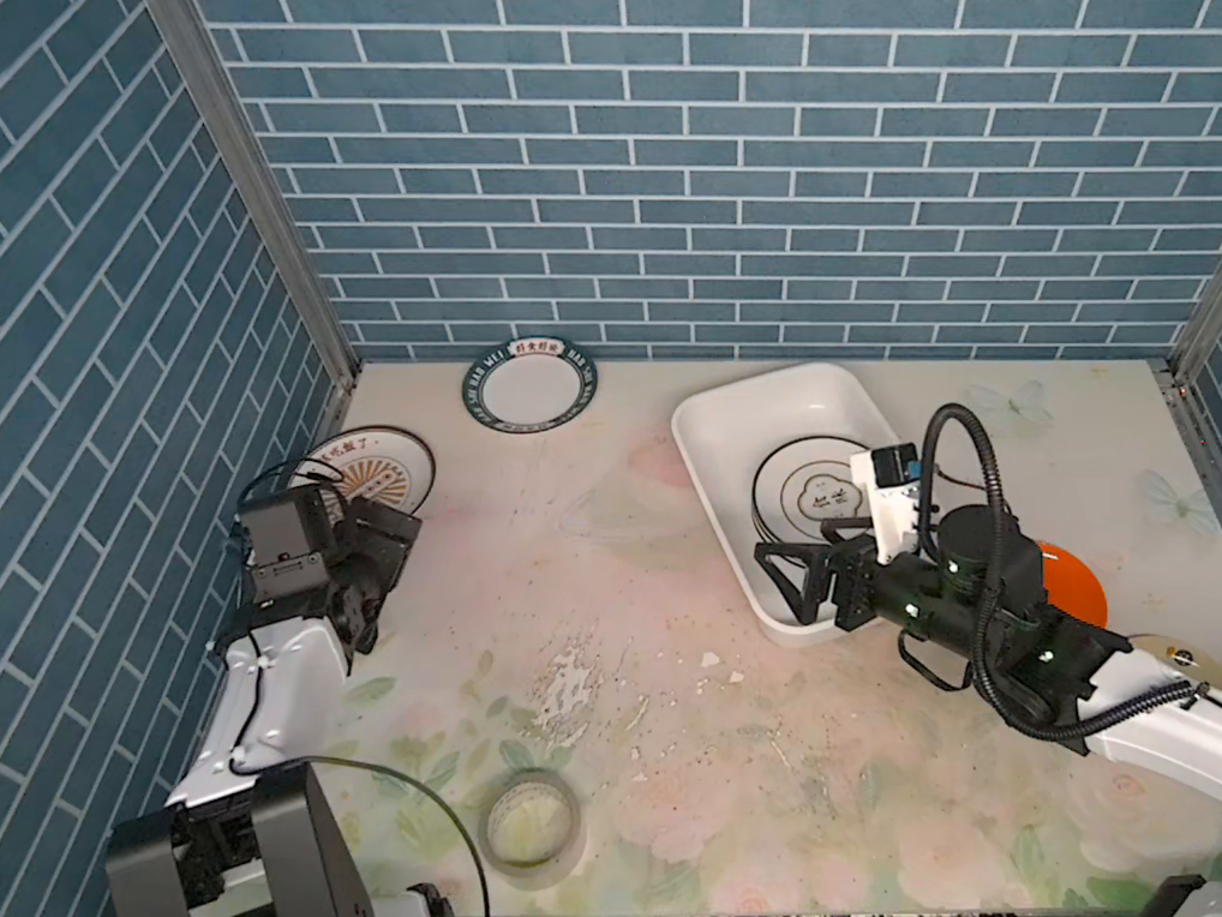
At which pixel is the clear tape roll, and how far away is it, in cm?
(532, 823), 84.8 cm
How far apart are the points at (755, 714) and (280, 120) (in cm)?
85.1
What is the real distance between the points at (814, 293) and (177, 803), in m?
0.933
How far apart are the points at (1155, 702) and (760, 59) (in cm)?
73.6
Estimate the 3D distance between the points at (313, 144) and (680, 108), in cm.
43.0
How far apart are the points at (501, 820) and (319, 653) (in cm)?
33.6
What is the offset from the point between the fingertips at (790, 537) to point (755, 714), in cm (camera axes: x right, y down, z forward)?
-2.7, 19.9, 13.6
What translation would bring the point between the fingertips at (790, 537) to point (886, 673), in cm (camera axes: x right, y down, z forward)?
11.4, 16.5, 16.7
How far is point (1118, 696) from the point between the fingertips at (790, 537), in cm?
30.4
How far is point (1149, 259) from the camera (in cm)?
115.6
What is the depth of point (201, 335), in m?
0.963
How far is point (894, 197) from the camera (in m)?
1.076
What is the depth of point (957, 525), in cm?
62.9
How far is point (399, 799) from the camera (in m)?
0.867
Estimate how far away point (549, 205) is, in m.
1.095
